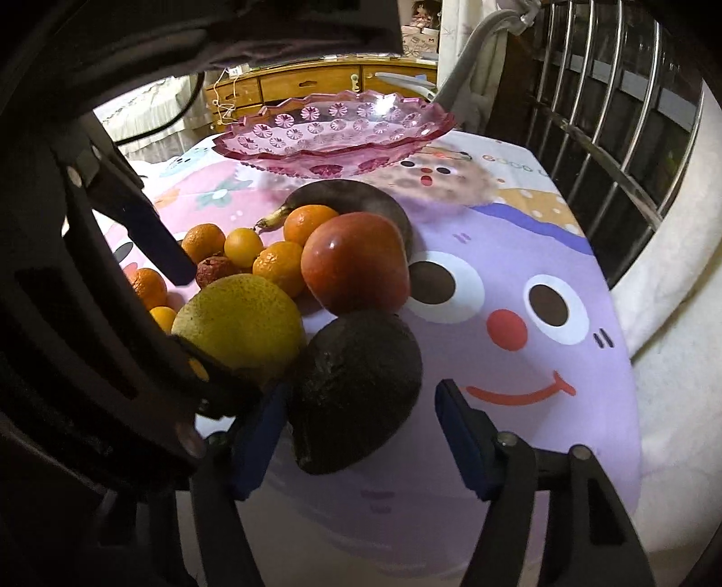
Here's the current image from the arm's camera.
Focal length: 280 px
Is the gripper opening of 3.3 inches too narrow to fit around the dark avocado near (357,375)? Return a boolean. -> false
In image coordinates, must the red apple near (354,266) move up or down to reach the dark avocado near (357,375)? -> down
